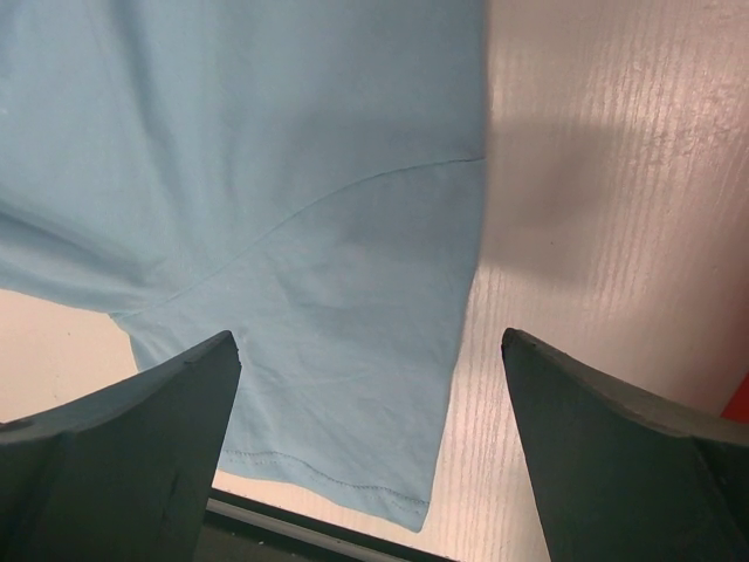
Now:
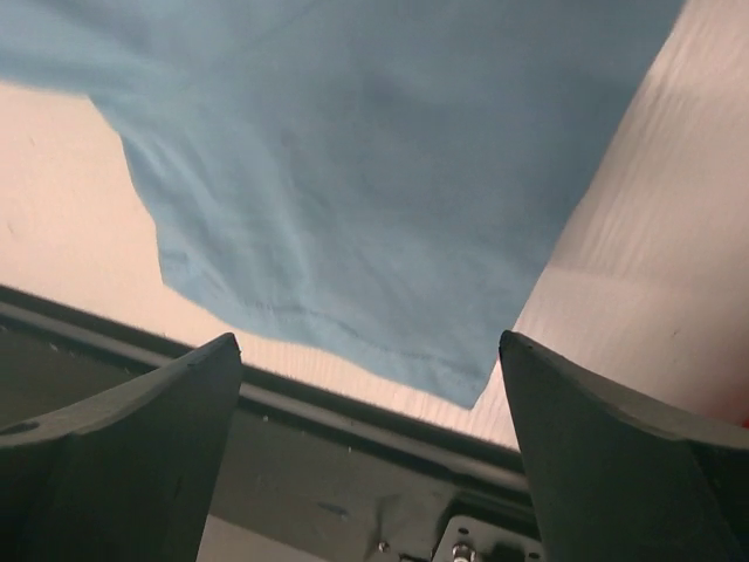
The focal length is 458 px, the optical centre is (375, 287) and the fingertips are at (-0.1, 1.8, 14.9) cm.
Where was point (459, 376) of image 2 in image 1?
[403, 503]
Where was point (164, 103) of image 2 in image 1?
[156, 314]
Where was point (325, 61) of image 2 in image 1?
[261, 284]
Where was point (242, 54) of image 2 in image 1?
[205, 281]
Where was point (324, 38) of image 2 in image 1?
[258, 270]
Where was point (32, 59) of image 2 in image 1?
[68, 290]
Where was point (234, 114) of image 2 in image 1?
[204, 318]
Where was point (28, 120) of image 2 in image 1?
[66, 325]
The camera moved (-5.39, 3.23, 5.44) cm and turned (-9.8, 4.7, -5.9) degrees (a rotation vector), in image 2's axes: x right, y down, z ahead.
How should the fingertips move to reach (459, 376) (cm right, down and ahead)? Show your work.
Same point in image 1: (403, 503)
Lens distortion: small
Without the rotation = (403, 503) rotated by (9.8, -4.7, 5.9) degrees = (348, 413)
Parallax in x = 348 − 459 = -111 px
Pixels from centre = 348 − 375 = -27 px
Depth = (focal length × move right − pixels from centre × move ahead) / parallax = (458 × (-5.39) − (-27) × 5.44) / (-111) = (-2468.62 − (-146.88)) / (-111) = -2321.74 / (-111) = 20.9 cm
Right of the camera = (x − centre x) × depth / focal length = (459 − 375) × 20.9 / 458 = 3.8 cm
Down from the camera = (y − centre y) × depth / focal length = (376 − 287) × 20.9 / 458 = 4.1 cm
Offset = (right, down, depth) − fingertips = (3.8, 4.1, 20.9) − (-0.1, 1.8, 14.9) = (3.9, 2.3, 6.0) cm
Between the fingers? no
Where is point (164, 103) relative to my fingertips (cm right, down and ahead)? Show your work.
Same point in image 1: (156, 314)
Lens distortion: small
Without the rotation = (156, 314) rotated by (9.8, -4.7, 5.9) degrees = (108, 209)
Parallax in y = 209 − 103 = 106 px
Pixels from centre = 209 − 287 = -78 px
Depth = (focal length × move down − pixels from centre × move ahead) / parallax = (458 × 3.23 − (-78) × 5.44) / 106 = (1479.34 − (-424.32)) / 106 = 1903.66 / 106 = 18.0 cm
Right of the camera ≈ -8.4 cm
Down from the camera ≈ -7.3 cm
Offset = (right, down, depth) − fingertips = (-8.4, -7.3, 18.0) − (-0.1, 1.8, 14.9) = (-8.3, -9.1, 3.1) cm
Between the fingers? no
